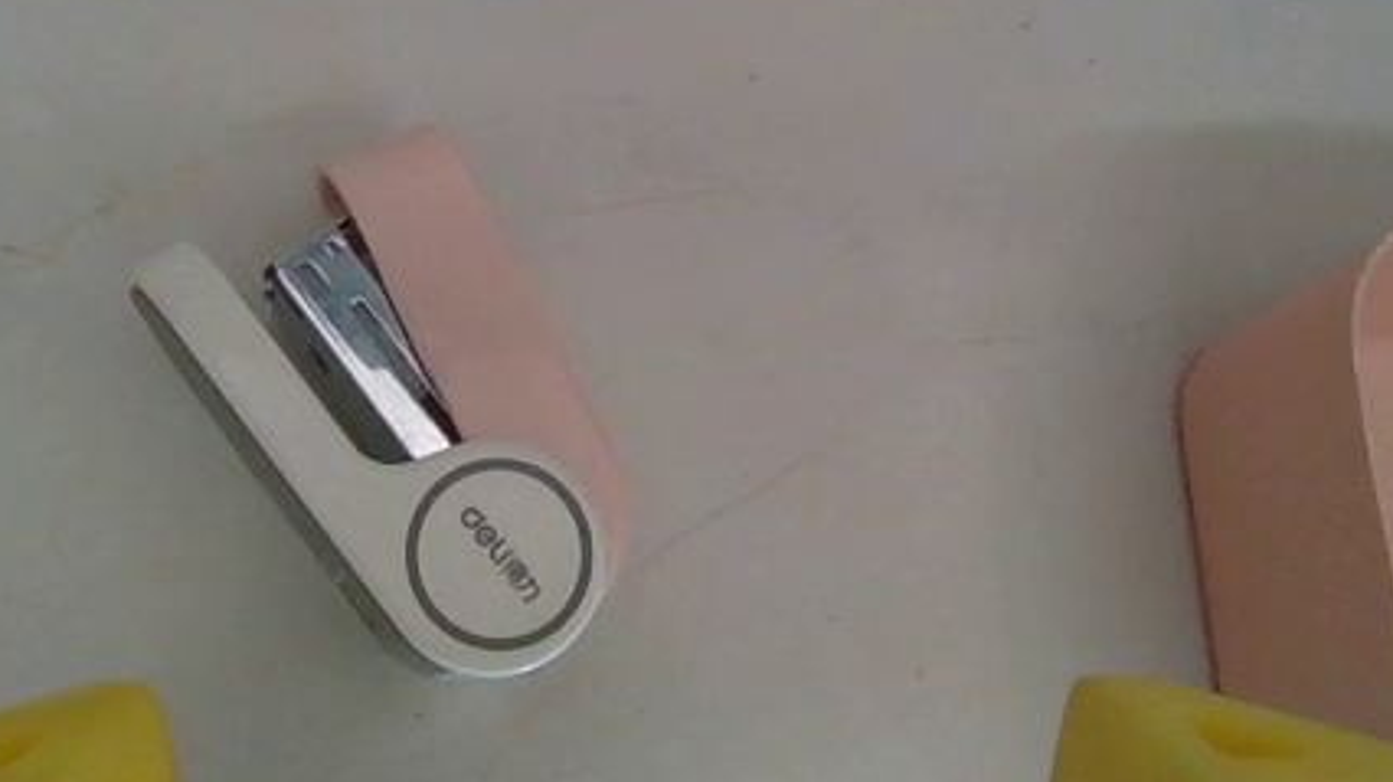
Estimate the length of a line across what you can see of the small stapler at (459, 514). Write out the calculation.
True span ≈ 5.6 cm
Endpoints: (307, 246), (542, 661)
Span in the image = √((542 − 307)² + (661 − 246)²) = 477 px
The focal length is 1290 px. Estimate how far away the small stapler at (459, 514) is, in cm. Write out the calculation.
Depth = focal length × true span / span in the image = 1290 × 5.6 / 477 = 15.1 cm
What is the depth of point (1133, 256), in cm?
20.3
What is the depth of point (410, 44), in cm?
18.7
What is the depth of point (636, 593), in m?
0.171
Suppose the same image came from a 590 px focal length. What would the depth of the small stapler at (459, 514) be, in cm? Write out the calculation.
Depth = focal length × true span / span in the image = 590 × 5.6 / 477 = 6.9 cm
